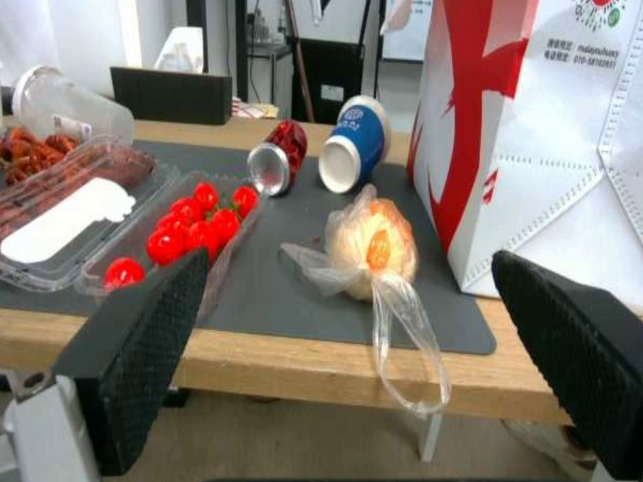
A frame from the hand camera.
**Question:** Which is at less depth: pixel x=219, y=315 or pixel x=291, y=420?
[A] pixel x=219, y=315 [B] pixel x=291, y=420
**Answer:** A

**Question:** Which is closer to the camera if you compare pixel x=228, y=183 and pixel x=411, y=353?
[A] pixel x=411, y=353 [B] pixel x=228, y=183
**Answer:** A

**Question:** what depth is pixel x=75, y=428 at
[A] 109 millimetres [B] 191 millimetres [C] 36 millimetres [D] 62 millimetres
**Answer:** D

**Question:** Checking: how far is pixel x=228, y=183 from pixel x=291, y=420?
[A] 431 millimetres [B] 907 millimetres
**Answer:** B

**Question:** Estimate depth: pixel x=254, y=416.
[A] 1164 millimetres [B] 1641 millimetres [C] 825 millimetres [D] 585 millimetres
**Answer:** A

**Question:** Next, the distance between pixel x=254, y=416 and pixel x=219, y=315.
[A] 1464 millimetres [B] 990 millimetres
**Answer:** B

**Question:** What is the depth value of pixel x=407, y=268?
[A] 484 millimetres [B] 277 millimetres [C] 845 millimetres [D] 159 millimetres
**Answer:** B

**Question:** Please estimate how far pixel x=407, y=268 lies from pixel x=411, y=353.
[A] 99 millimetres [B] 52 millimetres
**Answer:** B

